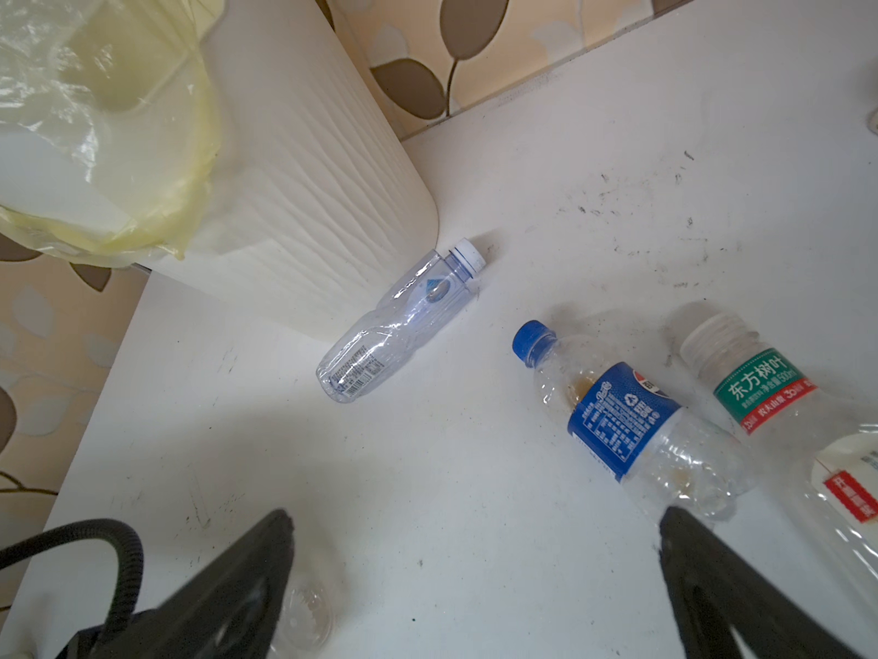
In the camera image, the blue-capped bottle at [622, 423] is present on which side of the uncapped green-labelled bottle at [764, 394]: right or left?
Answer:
left
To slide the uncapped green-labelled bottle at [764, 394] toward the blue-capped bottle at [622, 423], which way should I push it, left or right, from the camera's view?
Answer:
left
